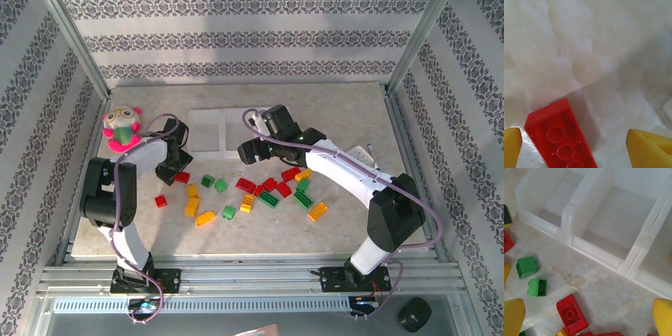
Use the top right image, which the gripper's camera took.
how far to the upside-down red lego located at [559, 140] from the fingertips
Something like 10 millimeters.
